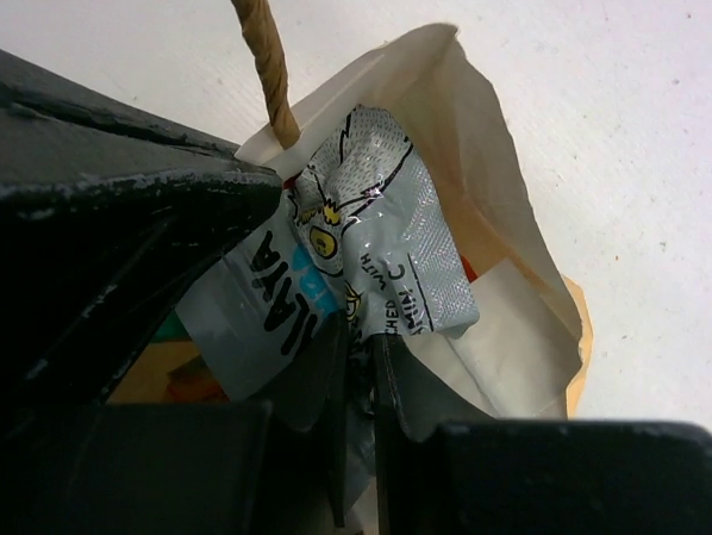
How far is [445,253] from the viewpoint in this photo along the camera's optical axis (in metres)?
0.12

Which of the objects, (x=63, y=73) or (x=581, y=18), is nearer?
(x=63, y=73)

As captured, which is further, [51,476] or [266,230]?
[266,230]

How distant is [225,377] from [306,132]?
0.07m

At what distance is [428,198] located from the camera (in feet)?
0.41

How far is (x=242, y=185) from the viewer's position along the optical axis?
0.09m

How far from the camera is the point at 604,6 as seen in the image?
0.31 meters

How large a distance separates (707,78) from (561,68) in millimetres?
109

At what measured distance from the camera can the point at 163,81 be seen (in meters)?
0.29

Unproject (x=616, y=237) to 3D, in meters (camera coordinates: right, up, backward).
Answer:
(0.181, 0.021, -0.320)

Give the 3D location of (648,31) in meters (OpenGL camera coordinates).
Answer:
(0.201, 0.162, -0.314)

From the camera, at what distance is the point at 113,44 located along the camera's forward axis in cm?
28.3

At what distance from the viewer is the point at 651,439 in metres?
0.03

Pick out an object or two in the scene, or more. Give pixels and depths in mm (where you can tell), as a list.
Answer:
- twisted paper handle (261, 47)
- small silvery-blue packet (385, 231): 121 mm

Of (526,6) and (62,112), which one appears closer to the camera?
(62,112)

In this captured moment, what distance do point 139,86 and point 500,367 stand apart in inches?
10.58

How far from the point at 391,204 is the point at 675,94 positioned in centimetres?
30.9

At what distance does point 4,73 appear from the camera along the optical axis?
0.06 metres
